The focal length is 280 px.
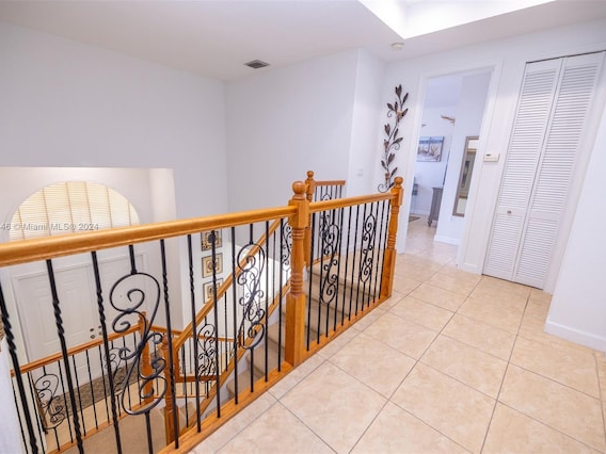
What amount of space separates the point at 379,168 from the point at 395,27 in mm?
1650

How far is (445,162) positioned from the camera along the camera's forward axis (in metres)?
7.17

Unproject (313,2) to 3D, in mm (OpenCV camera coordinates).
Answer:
(87, -1981, 2489)

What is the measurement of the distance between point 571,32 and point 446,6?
3.84 feet

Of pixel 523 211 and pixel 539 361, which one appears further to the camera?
pixel 523 211

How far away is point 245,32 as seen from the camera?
3.07 metres

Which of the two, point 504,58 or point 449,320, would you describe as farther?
point 504,58

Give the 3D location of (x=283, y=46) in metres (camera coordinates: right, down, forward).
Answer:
(-0.24, -2.16, 3.38)

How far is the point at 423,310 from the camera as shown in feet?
8.46

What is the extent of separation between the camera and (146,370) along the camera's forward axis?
3.19 m

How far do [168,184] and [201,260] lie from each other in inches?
61.0

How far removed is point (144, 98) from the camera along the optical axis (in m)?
4.10

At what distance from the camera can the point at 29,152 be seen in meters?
3.32

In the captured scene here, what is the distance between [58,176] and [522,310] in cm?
625

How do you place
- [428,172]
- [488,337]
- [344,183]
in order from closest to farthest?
[488,337] → [344,183] → [428,172]

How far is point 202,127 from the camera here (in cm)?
486

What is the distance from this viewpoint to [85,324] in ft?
16.8

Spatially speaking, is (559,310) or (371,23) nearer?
(559,310)

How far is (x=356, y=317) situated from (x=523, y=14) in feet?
10.0

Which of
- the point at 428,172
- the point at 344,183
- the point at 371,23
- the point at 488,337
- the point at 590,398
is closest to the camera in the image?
the point at 590,398

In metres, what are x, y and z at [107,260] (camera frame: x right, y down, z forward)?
(-3.57, 0.61, 5.14)

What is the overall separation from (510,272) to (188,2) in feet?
14.3

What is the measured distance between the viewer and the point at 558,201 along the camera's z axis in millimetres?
2901
